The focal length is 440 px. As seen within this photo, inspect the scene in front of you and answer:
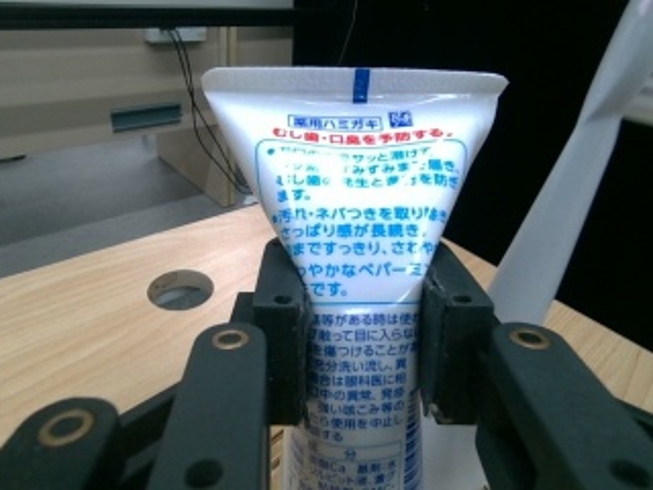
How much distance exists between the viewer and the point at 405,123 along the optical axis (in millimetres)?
87

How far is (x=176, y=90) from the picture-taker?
1.26 metres

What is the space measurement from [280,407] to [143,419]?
24 mm

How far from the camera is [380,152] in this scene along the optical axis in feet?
0.28

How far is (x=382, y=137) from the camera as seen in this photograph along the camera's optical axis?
0.09 m

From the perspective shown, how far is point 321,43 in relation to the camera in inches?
45.17

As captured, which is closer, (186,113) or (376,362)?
(376,362)

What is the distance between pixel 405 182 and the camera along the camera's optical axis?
85 millimetres

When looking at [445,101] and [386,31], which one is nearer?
[445,101]

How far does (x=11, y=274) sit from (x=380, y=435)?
1.35 meters

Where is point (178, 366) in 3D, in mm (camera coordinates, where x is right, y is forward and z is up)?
(-93, 275, -77)

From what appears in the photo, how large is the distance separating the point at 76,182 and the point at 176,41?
73.0 cm

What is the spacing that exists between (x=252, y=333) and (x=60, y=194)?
5.576 ft

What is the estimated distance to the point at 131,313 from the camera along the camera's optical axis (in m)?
0.31

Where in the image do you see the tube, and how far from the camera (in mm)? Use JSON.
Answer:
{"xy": [356, 192], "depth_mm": 85}

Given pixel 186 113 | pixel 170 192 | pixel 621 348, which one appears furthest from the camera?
pixel 170 192

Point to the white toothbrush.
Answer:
(586, 154)

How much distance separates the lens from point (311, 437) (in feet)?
0.29

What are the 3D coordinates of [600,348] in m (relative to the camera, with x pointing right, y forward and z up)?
(0.205, 0.339, -0.077)
